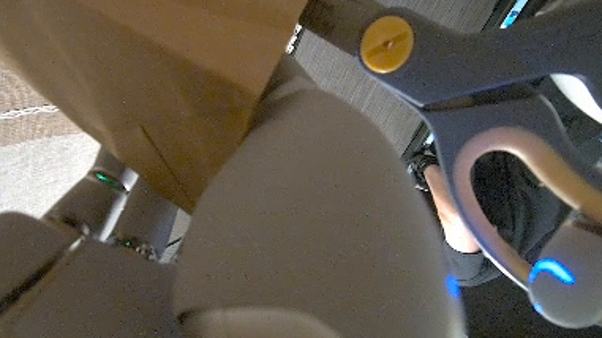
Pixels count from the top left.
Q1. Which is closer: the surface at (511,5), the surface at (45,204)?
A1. the surface at (45,204)

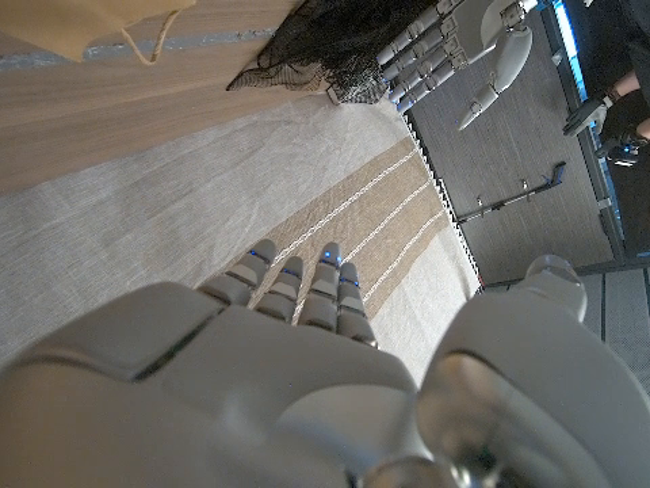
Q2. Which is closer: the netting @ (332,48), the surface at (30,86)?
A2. the surface at (30,86)

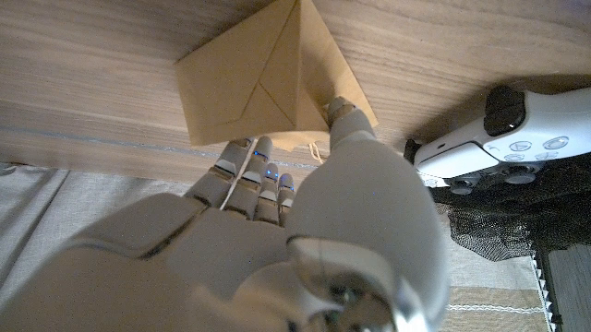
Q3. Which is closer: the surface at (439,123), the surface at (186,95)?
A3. the surface at (186,95)

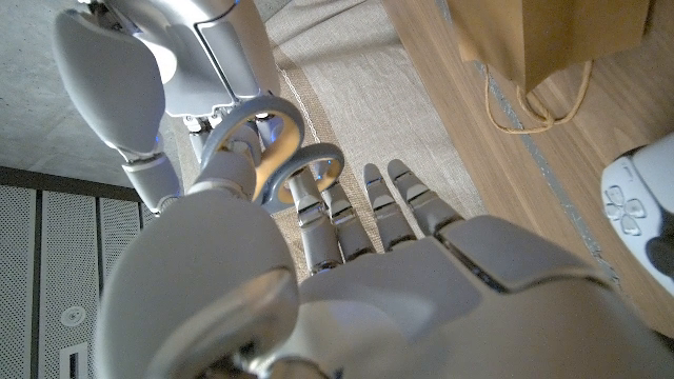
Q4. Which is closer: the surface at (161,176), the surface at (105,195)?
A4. the surface at (161,176)

